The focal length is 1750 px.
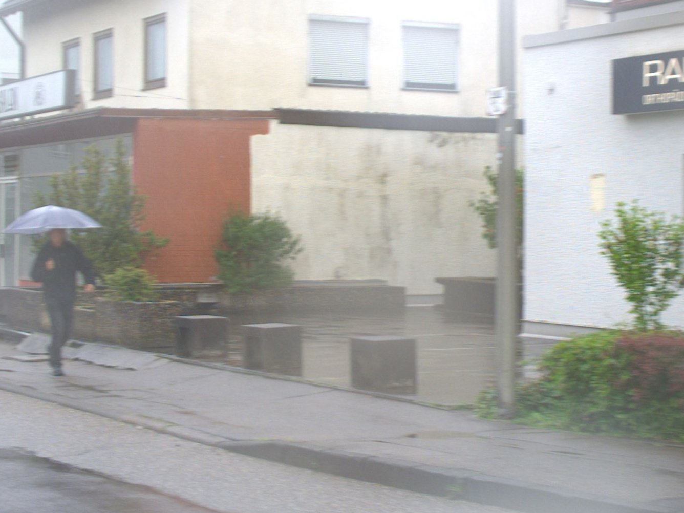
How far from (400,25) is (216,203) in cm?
660

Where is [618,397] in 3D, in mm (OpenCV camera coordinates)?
(1876, 946, 11921)

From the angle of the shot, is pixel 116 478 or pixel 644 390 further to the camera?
pixel 644 390

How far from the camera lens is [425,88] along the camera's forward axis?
1269 inches

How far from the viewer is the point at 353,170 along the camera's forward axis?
2819 centimetres

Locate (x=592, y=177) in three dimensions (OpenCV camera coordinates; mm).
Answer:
(2860, -896, 20021)

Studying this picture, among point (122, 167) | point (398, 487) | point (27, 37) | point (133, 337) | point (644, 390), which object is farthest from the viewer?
point (27, 37)

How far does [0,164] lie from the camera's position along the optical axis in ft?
113

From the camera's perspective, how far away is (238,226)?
89.1 ft

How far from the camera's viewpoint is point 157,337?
1964 cm

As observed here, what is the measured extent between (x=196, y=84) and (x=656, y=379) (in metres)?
19.8

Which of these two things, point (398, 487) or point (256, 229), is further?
point (256, 229)

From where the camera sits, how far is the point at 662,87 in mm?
18616

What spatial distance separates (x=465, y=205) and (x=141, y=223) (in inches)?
290

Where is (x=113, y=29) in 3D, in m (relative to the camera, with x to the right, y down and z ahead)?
(-4.48, -4.41, 34.34)

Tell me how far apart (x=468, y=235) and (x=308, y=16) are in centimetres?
513

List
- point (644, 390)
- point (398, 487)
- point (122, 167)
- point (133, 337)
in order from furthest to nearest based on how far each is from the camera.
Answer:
1. point (122, 167)
2. point (133, 337)
3. point (644, 390)
4. point (398, 487)

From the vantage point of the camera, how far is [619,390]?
11892 millimetres

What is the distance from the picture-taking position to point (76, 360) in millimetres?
18367

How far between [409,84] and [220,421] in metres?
19.2

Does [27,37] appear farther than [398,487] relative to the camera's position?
Yes

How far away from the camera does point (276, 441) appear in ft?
40.5

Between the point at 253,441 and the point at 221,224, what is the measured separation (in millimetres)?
14928
